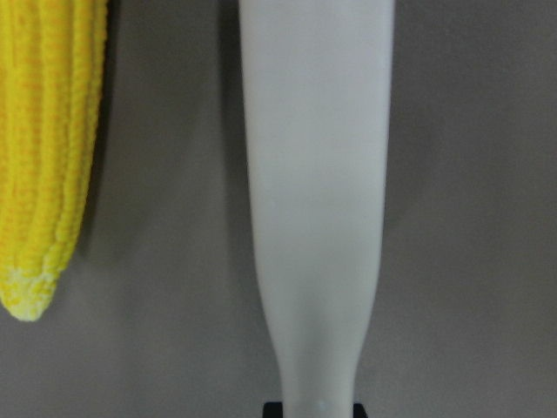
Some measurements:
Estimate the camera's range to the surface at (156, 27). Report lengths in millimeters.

It's about 157 millimeters away.

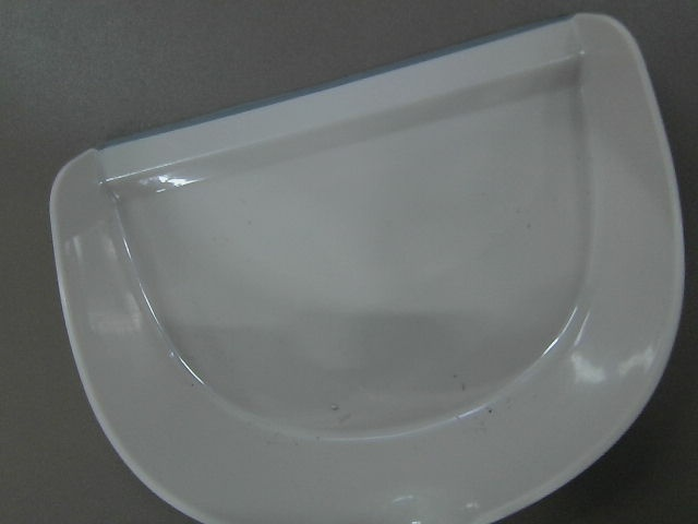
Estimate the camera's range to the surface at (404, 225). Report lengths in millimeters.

It's about 221 millimeters away.

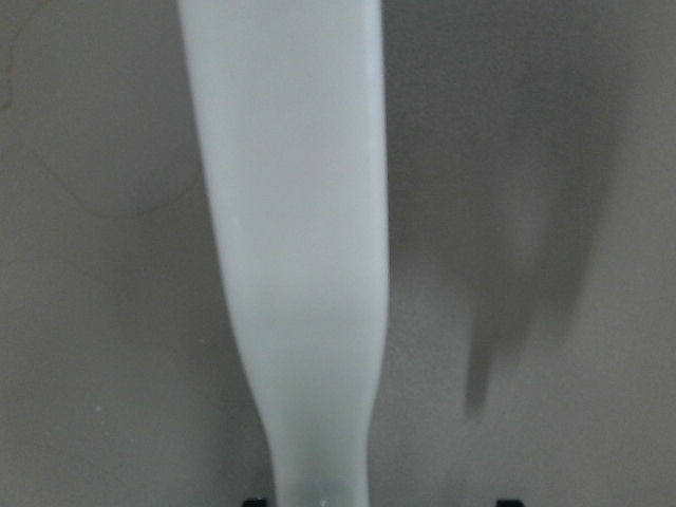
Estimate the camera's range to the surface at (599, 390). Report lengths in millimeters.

It's about 178 millimeters away.

